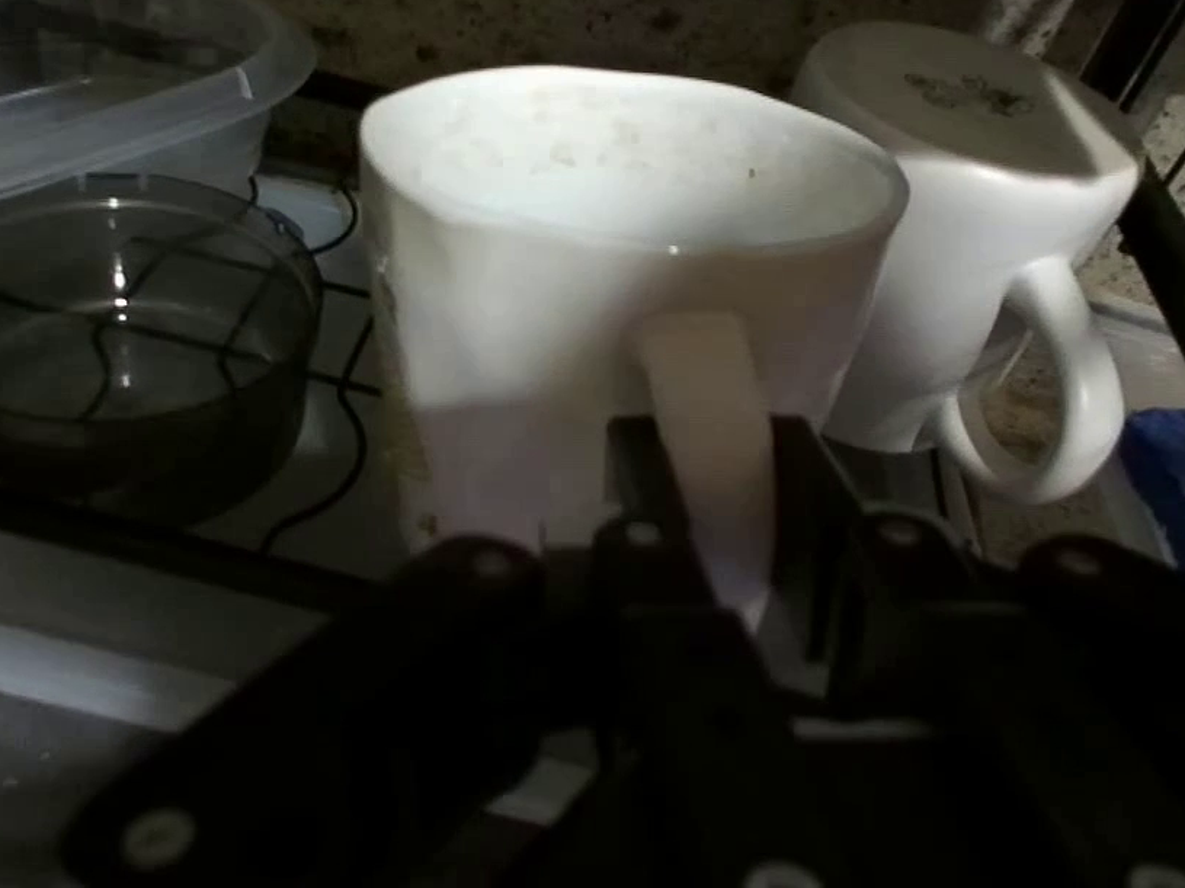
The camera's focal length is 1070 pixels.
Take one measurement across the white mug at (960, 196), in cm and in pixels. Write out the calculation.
Actual size: about 12.7 cm
Edges: (943, 448), (972, 37)
Size in the image = sqrt((972 - 943)^2 + (448 - 37)^2) = 412 px
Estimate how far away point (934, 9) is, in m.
0.382
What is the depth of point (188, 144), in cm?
31.1
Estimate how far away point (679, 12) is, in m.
0.397
